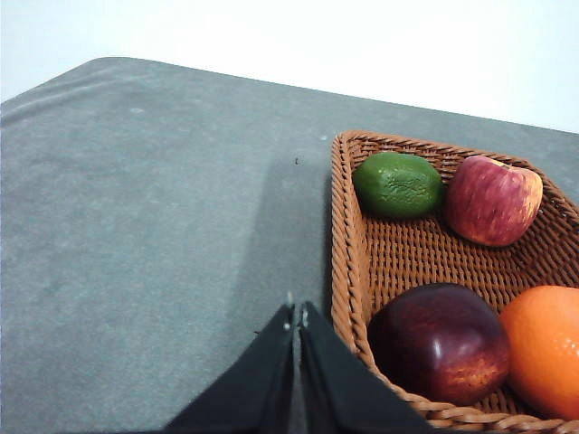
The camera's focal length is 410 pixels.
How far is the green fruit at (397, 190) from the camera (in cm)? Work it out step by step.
Physical size: about 5.6 cm
Endpoints: (395, 217), (400, 152)
Size in the image = sqrt((400 - 395)^2 + (217 - 152)^2) = 65 px
Distance = focal length * physical size / size in the image = 410 * 5.6 / 65 = 35.3 cm
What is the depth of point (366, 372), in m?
0.086
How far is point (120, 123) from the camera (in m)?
0.487
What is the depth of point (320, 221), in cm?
37.3
